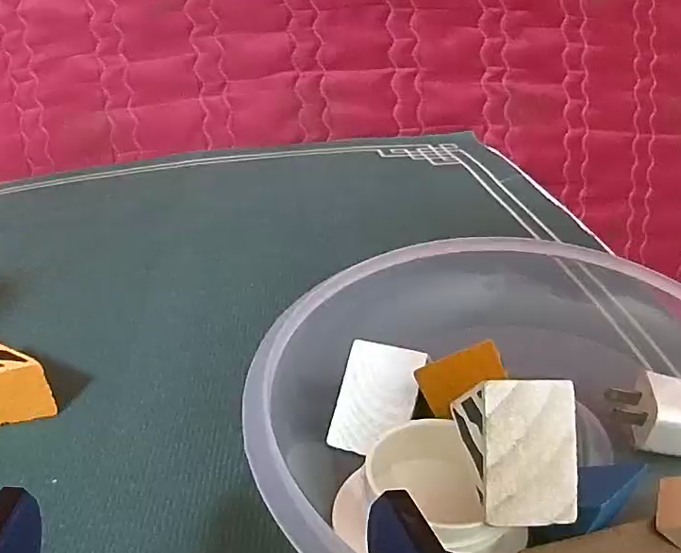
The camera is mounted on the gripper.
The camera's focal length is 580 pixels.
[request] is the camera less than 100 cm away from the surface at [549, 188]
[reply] Yes
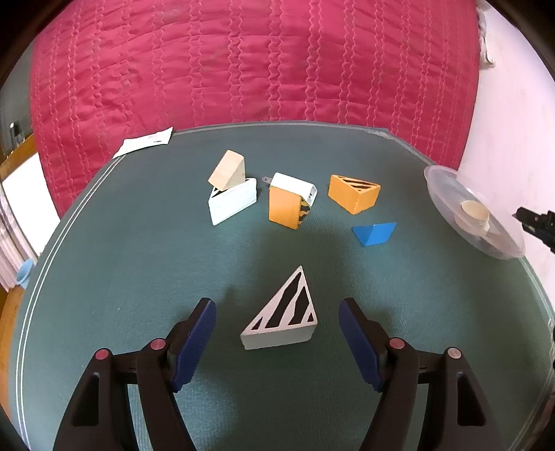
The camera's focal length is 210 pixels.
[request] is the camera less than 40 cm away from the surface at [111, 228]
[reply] Yes
